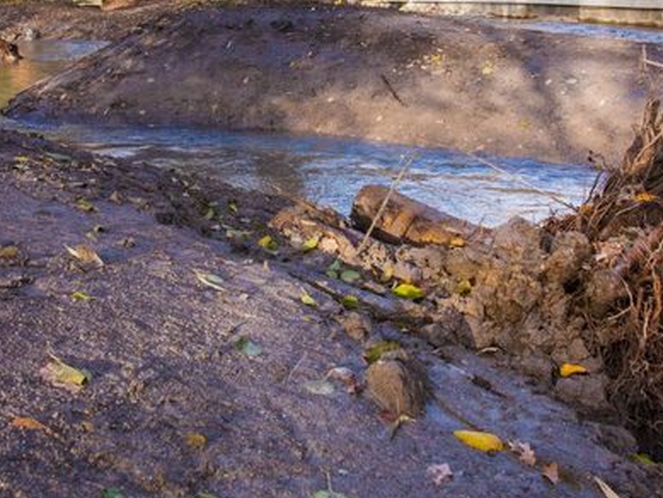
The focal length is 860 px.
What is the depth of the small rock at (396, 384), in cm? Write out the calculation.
Endpoints: (396, 351), (397, 417)
Real size ≈ 23.1 cm
Size in pixels = √((397 - 396)² + (417 - 351)²) = 66 px
Distance = focal length · real size / size in pixels = 860 · 23.1 / 66 = 301.0 cm
